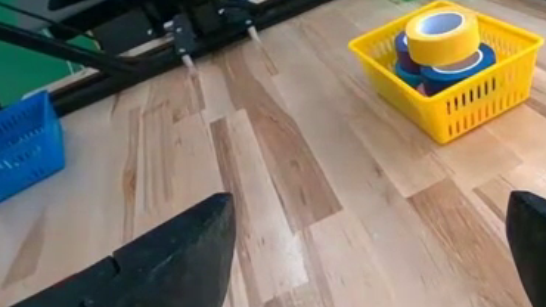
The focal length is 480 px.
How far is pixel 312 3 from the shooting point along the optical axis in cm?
74.8

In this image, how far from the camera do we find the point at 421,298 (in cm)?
28.3

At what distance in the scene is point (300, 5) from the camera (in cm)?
74.6

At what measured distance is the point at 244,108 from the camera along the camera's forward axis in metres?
0.561

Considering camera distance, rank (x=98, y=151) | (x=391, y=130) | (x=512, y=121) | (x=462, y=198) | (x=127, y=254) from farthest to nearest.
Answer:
(x=98, y=151) > (x=391, y=130) > (x=512, y=121) > (x=462, y=198) > (x=127, y=254)

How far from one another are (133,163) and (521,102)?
1.334ft

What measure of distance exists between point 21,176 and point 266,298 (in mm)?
399

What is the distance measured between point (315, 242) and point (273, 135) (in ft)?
0.544

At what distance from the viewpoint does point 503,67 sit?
0.343 metres

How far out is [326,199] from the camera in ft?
1.262

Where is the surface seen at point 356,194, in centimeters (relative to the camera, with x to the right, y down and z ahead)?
(6.7, 3.2, 37.6)

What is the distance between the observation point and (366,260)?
0.321 m

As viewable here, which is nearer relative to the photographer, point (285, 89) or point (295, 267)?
point (295, 267)

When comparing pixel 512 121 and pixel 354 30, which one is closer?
pixel 512 121

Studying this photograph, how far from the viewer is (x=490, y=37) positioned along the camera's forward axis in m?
0.403

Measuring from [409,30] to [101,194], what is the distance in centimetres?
35.7

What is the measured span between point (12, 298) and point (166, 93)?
1.067 ft

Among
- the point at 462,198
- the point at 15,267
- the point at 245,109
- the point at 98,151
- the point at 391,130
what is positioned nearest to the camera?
the point at 462,198

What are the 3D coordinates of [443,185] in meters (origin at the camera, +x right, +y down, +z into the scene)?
(0.127, 0.024, 0.346)

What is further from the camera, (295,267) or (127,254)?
(295,267)

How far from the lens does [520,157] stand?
337 millimetres

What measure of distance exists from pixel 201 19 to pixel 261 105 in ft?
0.821

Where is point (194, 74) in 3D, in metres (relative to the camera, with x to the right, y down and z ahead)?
(-0.110, -0.114, 0.700)
